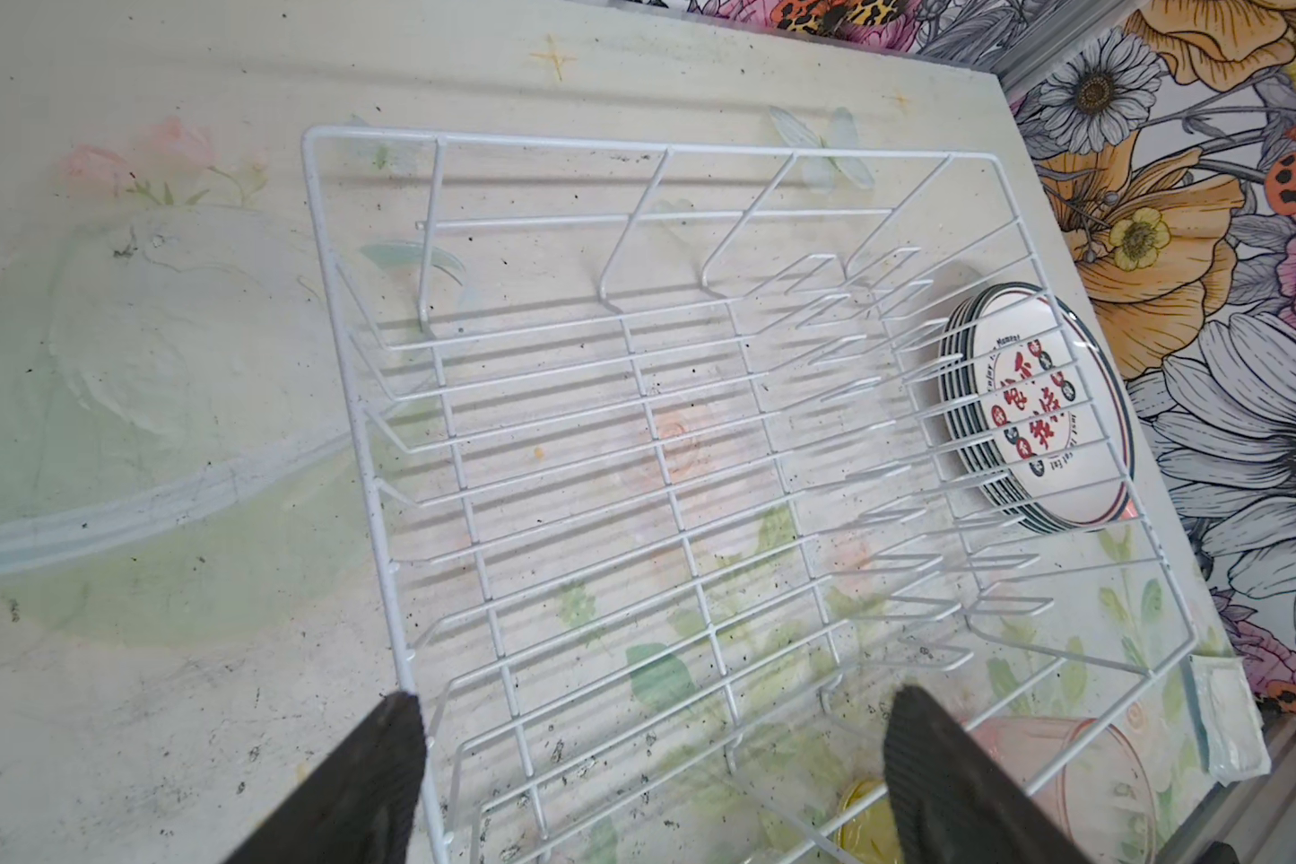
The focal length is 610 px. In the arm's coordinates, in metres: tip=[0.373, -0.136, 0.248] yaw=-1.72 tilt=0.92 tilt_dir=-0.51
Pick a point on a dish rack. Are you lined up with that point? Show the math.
Dish rack: pixel (690, 536)
Going straight down, the gripper lands at: (447, 670)
Gap right in the picture ≈ 0.133 m
Gap up in the picture ≈ 0.068 m
Picture right, in the arm's axes = (cos(yaw), sin(yaw)) = (cos(-1.72), sin(-1.72)) = (-0.149, -0.989)
Picture up, in the arm's axes = (-sin(yaw), cos(yaw)) = (0.989, -0.149)
Move = gap right × picture right + gap up × picture up = 0.133 × (-0.149, -0.989) + 0.068 × (0.989, -0.149) = (0.047, -0.142) m
Goal = tip + move = (0.373, -0.136) + (0.047, -0.142) = (0.420, -0.278) m
Length of the move = √(0.047² + (-0.142)²) = 0.150 m
Lined up (within 0.02 m)? 0.150 ≥ 0.02, so no
